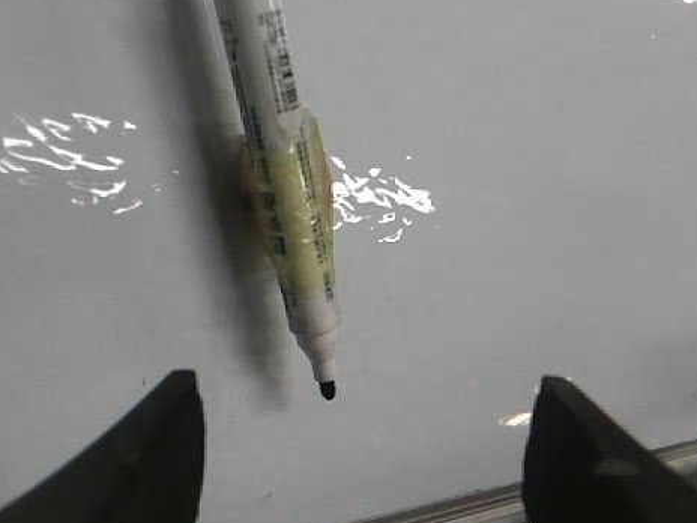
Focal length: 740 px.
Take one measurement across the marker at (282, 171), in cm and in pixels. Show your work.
True size ≈ 2.1 cm
Opposite edges: (254, 177), (325, 162)
Apparent size = √((325 - 254)² + (177 - 162)²) = 73 px
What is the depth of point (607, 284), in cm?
34.3
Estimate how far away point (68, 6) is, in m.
0.177
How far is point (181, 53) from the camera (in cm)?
19.7
